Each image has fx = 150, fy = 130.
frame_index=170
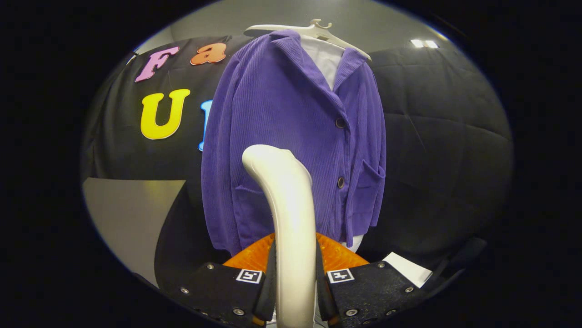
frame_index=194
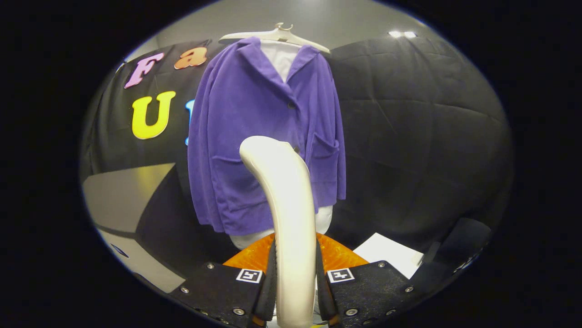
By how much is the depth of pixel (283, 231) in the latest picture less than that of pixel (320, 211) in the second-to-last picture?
17.0 cm
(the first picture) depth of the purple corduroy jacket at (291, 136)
24.4 cm
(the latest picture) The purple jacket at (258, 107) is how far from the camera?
29.9 cm
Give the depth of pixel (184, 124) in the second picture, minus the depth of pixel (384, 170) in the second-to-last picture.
29.5 cm
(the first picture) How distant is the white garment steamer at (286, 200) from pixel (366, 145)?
25.7 cm
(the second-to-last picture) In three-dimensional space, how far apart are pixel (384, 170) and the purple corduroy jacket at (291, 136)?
26.7 cm
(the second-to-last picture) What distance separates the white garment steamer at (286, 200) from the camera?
11.5 cm
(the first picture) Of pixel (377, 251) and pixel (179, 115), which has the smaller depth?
Pixel (179, 115)
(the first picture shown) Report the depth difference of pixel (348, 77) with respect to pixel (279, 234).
13.0 cm
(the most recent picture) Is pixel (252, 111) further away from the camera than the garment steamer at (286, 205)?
Yes
